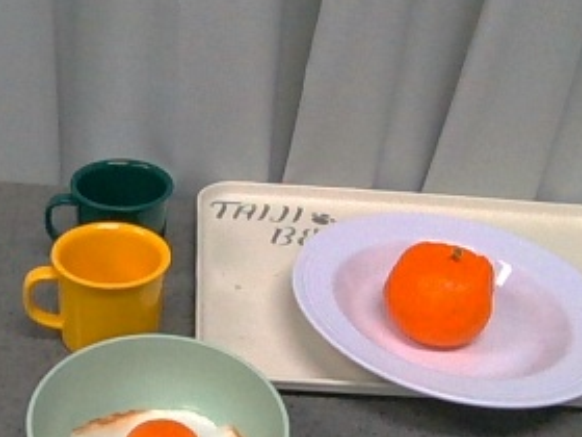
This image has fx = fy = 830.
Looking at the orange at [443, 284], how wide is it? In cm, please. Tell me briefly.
I'd say 7.0 centimetres.
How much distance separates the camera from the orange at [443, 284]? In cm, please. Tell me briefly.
Maybe 54.5 centimetres.
